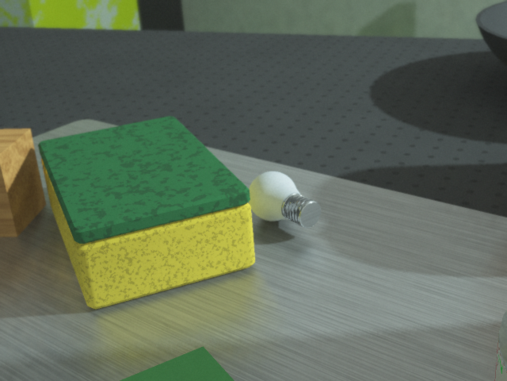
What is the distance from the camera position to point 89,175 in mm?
290

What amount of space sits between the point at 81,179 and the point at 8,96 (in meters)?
0.283

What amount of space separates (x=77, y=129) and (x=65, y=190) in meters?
0.177

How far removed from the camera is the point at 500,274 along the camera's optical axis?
0.264 m

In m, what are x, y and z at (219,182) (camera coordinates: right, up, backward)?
(-0.013, 0.003, -0.275)

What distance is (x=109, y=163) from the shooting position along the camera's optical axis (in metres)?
0.301

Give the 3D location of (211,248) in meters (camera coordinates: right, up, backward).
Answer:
(-0.016, -0.022, -0.269)

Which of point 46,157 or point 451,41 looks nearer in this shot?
point 46,157

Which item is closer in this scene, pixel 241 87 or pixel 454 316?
pixel 454 316

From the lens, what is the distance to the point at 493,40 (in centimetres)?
42.6

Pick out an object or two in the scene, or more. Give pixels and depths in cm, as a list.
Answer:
- bulb (282, 200): 30.0 cm

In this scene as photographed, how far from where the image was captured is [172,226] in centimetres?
26.0

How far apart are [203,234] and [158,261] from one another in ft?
0.064

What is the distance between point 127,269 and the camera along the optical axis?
0.259 metres

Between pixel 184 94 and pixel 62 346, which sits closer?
pixel 62 346

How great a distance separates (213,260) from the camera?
0.891 ft

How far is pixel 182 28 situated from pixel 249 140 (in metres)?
4.328

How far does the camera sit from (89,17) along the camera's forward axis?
2.103m
